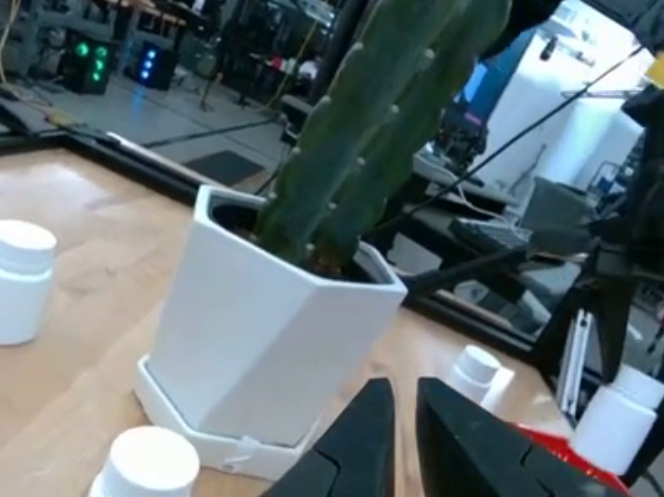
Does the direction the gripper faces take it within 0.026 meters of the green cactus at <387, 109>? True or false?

False

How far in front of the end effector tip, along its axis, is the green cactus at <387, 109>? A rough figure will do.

0.20 meters

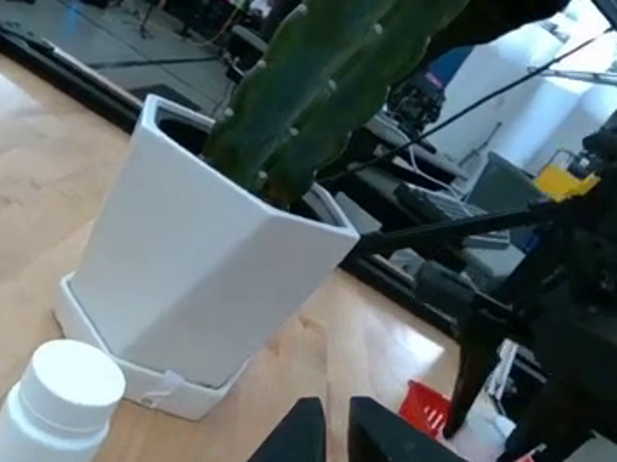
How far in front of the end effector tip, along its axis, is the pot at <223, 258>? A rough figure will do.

0.17 meters

